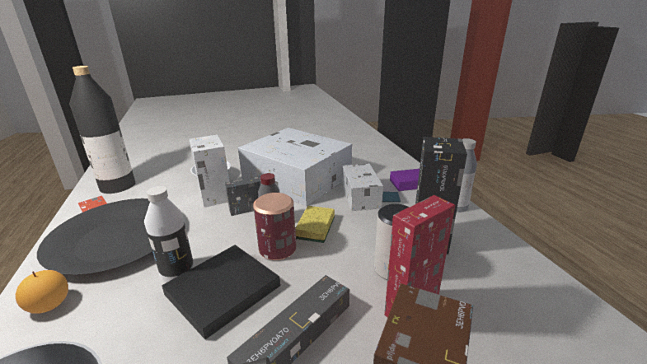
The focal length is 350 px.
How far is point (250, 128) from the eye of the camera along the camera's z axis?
1340mm

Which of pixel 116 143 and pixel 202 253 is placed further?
pixel 116 143

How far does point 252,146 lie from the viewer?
92.1cm

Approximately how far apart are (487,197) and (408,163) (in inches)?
65.15

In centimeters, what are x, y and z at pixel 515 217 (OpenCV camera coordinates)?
(120.0, 21.7, 221.8)

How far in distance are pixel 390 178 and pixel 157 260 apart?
0.593m

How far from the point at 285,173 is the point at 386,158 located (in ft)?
1.233

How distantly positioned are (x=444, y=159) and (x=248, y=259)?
0.384 m

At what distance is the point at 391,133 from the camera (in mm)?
2424

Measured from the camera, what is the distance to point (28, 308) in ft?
1.742

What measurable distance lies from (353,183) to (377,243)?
0.228 m

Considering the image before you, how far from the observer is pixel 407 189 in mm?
896

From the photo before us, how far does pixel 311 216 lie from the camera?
0.755 m

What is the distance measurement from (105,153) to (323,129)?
28.30 inches

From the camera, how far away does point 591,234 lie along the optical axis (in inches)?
80.75

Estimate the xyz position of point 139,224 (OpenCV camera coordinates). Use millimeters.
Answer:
(-405, 93, 771)

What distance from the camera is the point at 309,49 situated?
1936mm

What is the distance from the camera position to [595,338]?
0.511 metres

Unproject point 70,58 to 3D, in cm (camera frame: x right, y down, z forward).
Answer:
(-155.2, -76.1, 212.0)
